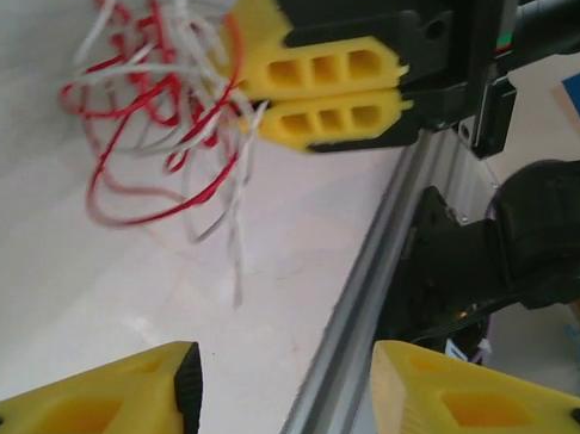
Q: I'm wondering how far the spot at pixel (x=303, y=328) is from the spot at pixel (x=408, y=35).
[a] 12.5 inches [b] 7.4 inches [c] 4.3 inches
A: b
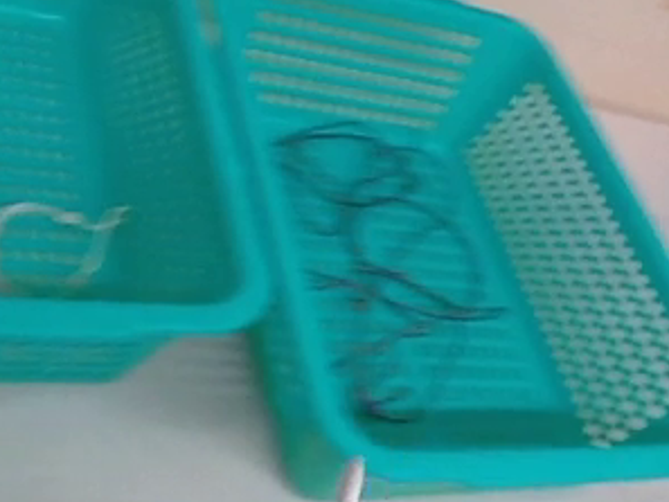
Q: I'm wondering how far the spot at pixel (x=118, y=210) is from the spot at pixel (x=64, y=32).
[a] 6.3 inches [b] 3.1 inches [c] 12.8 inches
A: a
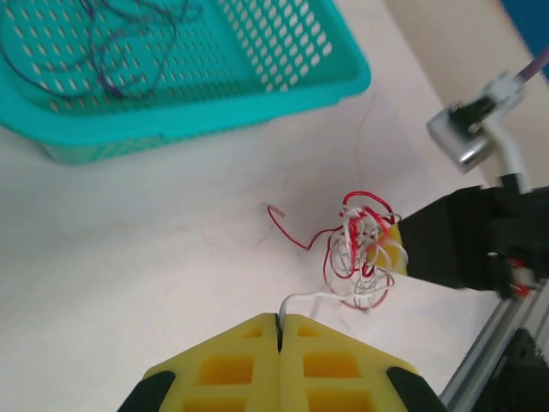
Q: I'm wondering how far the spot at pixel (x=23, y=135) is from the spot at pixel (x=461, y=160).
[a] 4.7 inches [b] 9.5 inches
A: b
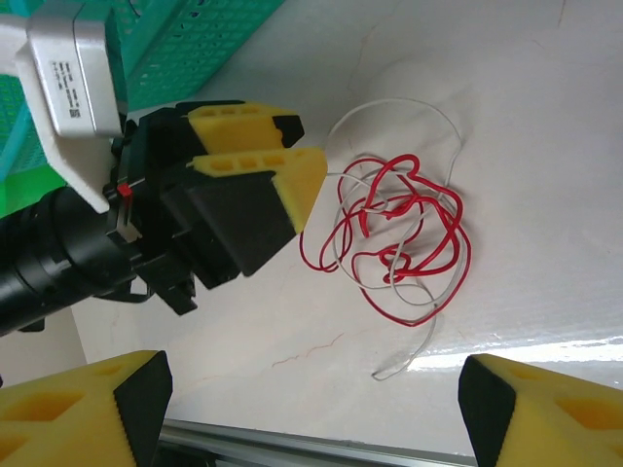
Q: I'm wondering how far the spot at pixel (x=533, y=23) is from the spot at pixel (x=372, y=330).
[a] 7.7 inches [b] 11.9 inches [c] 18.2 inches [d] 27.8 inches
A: a
